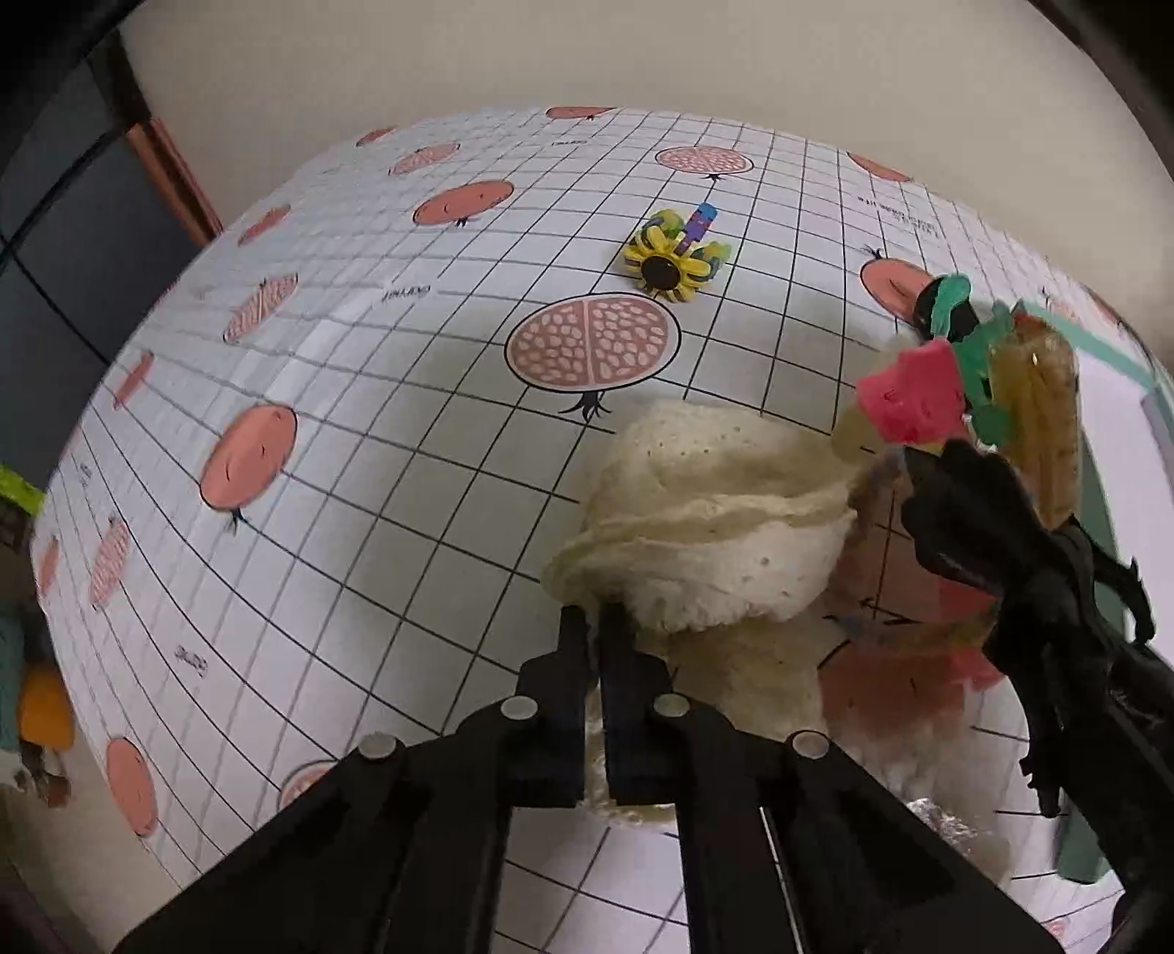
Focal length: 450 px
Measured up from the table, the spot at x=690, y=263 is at 0.9 inches.
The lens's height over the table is 5.3 inches.
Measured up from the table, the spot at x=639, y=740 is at 2.0 inches.
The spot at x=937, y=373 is 2.3 inches above the table.
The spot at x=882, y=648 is 0.0 inches above the table.
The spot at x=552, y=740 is 2.0 inches above the table.
